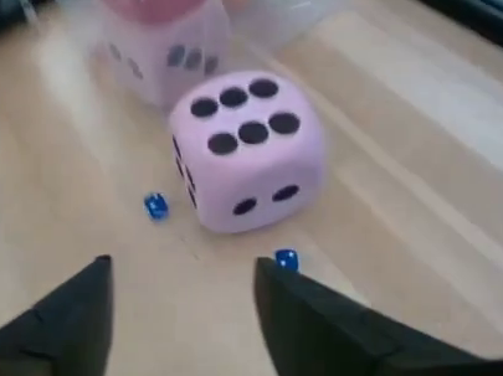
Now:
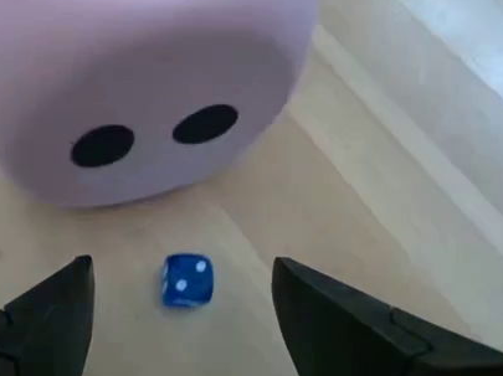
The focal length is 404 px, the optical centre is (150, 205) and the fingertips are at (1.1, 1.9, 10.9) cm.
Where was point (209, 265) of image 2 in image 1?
[295, 253]
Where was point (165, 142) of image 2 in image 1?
[269, 201]
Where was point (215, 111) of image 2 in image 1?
[289, 187]
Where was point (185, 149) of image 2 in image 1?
[278, 202]
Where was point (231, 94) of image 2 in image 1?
[294, 181]
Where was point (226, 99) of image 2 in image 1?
[293, 182]
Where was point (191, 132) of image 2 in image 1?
[280, 196]
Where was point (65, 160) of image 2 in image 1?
[230, 212]
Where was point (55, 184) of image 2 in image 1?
[224, 222]
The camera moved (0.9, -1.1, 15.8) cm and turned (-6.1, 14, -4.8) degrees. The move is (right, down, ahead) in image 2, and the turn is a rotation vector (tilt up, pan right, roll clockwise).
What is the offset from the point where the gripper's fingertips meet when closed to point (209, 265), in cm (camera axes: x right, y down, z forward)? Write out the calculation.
Same point in image 1: (295, 253)
Lens distortion: small
Corrected for the turn = (295, 253) rotated by (6.1, -14, 4.8) degrees = (188, 215)
Disparity in y = 215 − 265 = -50 px
Pixels from centre = 215 − 205 = 10 px
Depth = (focal length × move down − pixels from centre × move ahead) ÷ disparity = (404 × (-1.1) − 10 × 15.8) ÷ (-50) = (-444.4 − 158) ÷ (-50) = -602.4 ÷ (-50) = 12.0 cm
Right of the camera = (x − centre x) × depth ÷ focal length = (209 − 150) × 12.0 ÷ 404 = 1.8 cm
Down from the camera = (y − centre y) × depth ÷ focal length = (265 − 205) × 12.0 ÷ 404 = 1.8 cm
Offset = (right, down, depth) − fingertips = (1.8, 1.8, 12.0) − (1.1, 1.9, 10.9) = (0.7, -0.1, 1.1) cm
Is that point where the fingertips would close? maybe
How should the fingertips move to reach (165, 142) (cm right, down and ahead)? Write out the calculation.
Same point in image 1: (269, 201)
Lens distortion: small, but there's too little parallax to triangulate reliably
Depth ≈ 10.2 cm
Right of the camera = (x − centre x) × depth ÷ focal length = (165 − 150) × 10.2 ÷ 404 = 0.4 cm
Down from the camera = (y − centre y) × depth ÷ focal length = (142 − 205) × 10.2 ÷ 404 = -1.6 cm
Offset = (right, down, depth) − fingertips = (0.4, -1.6, 10.2) − (1.1, 1.9, 10.9) = (-0.7, -3.5, -0.7) cm
Is that point where the fingertips would close? no
